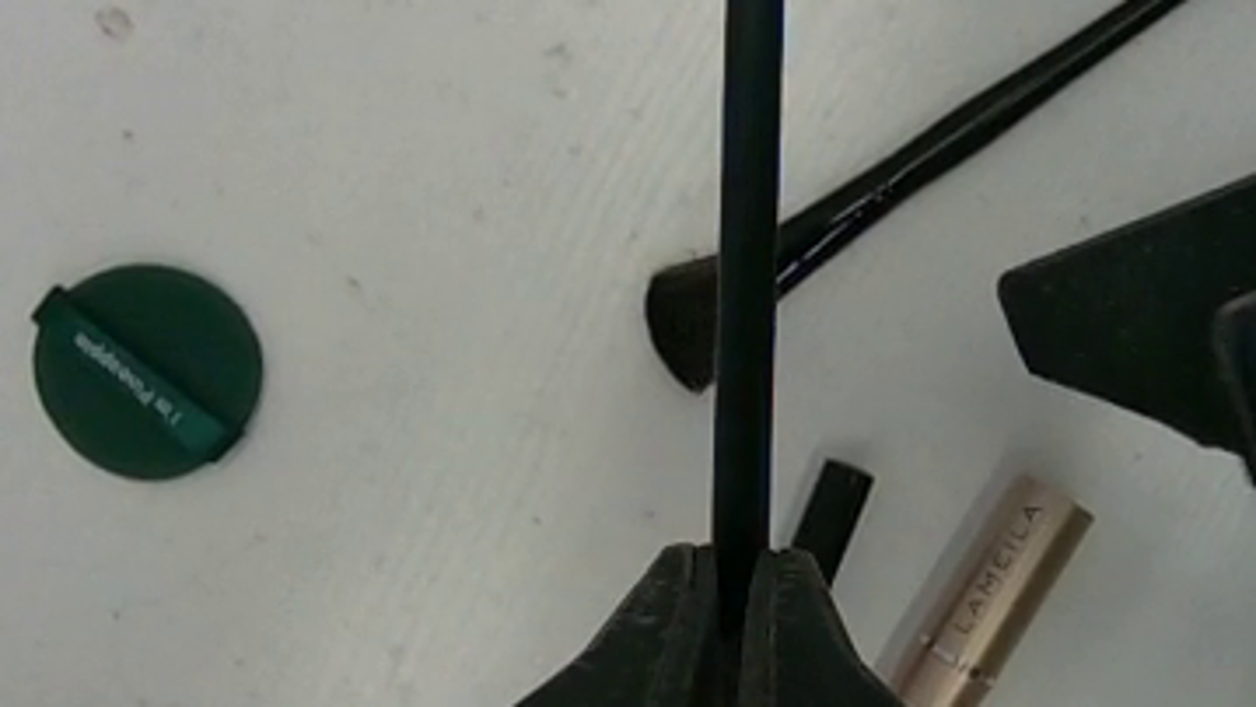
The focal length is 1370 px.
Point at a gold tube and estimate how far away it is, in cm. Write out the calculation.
Location: (1037, 526)
Edge pixels: (952, 584), (1024, 628)
Span in the image = √((1024 − 952)² + (628 − 584)²) = 84 px
Real span ≈ 2.0 cm
Depth = focal length × real span ÷ span in the image = 1370 × 2.0 ÷ 84 = 32.6 cm
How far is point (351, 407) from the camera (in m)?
0.333
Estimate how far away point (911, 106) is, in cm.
33.7
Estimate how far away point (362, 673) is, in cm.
33.9
